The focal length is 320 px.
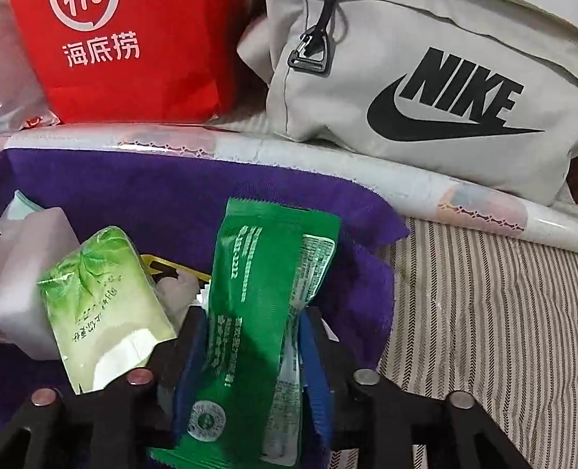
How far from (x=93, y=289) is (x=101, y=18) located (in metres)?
0.241

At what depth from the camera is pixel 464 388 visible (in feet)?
0.532

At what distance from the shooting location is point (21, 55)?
0.241 meters

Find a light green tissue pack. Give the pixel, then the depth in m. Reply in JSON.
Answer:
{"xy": [105, 296], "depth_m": 0.113}

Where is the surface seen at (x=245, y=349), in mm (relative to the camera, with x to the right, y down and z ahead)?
(-16, 44, 118)

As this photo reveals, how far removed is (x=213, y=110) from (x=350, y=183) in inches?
6.32

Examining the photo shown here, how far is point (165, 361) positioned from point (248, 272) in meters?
0.057

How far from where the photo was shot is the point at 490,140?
0.650 feet

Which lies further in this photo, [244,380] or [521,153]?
[521,153]

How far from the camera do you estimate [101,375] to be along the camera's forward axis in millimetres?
96

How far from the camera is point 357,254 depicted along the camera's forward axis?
163mm

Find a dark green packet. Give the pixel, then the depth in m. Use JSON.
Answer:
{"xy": [262, 286], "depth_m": 0.129}

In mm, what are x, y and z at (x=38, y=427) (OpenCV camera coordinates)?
(-54, 44, 46)

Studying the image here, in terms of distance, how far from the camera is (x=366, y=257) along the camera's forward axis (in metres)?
0.162

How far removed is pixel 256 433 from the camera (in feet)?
0.339

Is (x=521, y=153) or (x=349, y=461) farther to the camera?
(x=521, y=153)

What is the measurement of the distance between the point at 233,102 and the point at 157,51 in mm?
94

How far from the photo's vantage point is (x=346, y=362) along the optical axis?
0.089m

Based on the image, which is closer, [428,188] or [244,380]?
[244,380]
